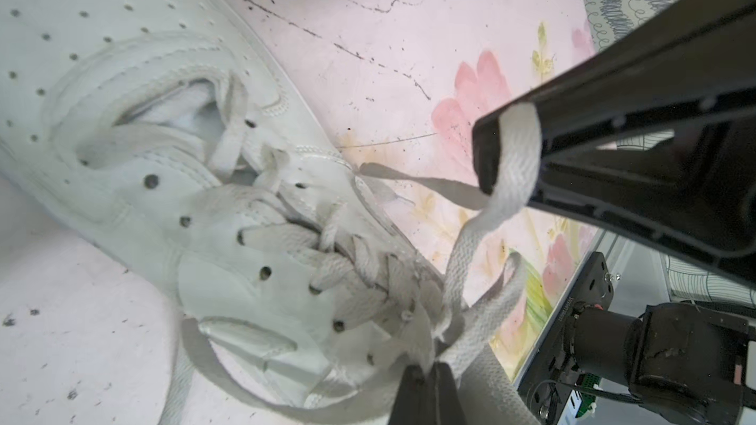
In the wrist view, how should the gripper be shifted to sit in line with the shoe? 0.087 m to the left, 0.069 m up
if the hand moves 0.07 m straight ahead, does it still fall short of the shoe no
